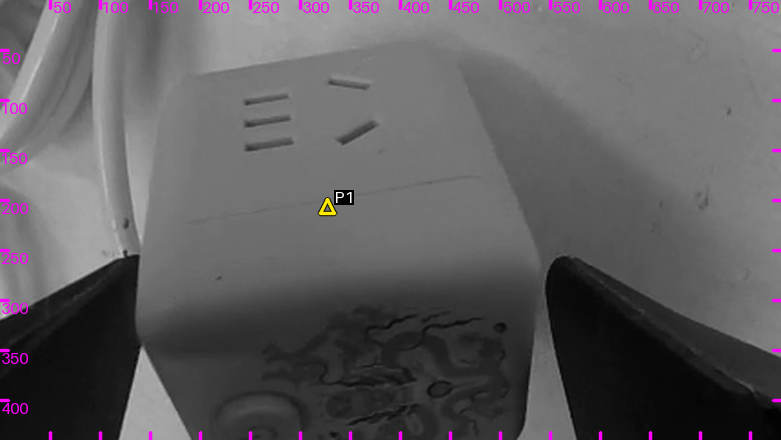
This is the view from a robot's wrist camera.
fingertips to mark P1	0.04 meters.
